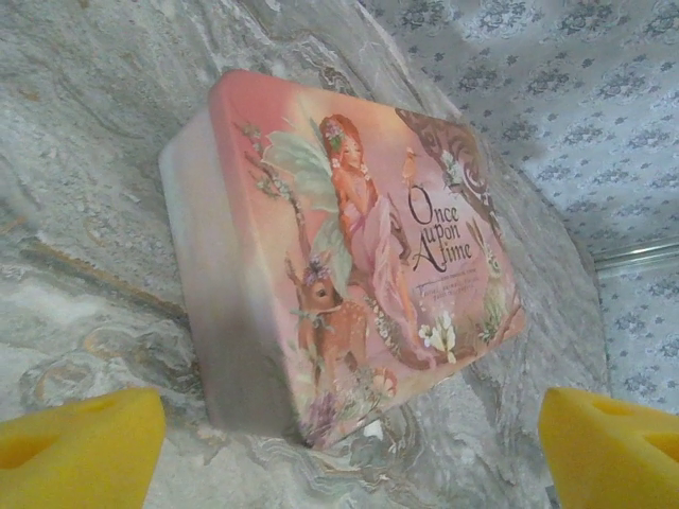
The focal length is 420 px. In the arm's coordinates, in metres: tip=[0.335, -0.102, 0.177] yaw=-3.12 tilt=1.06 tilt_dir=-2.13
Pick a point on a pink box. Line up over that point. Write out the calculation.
Pink box: at (347, 280)
Going straight down, the gripper lands at: (119, 412)
Gap right in the image ≈ 0.070 m
Gap up in the image ≈ 0.063 m
Image right, in the arm's axes = (cos(yaw), sin(yaw)) = (cos(-3.12), sin(-3.12)) = (-1.000, -0.022)
Image up, in the arm's axes = (-sin(yaw), cos(yaw)) = (0.022, -1.000)
Move = gap right × image right + gap up × image up = 0.070 × (-1.000, -0.022) + 0.063 × (0.022, -1.000) = (-0.069, -0.065) m
New position = tip + move = (0.335, -0.102) + (-0.069, -0.065) = (0.266, -0.167) m
Length of the move = √((-0.069)² + (-0.065)²) = 0.095 m
Lined up before moving (within 0.02 m)? 0.095 ≥ 0.02, so no
